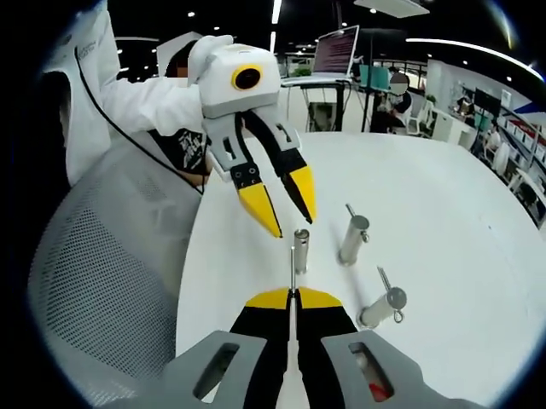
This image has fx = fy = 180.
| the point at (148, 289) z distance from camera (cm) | 16.9 |
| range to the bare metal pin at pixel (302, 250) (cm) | 16.1 |
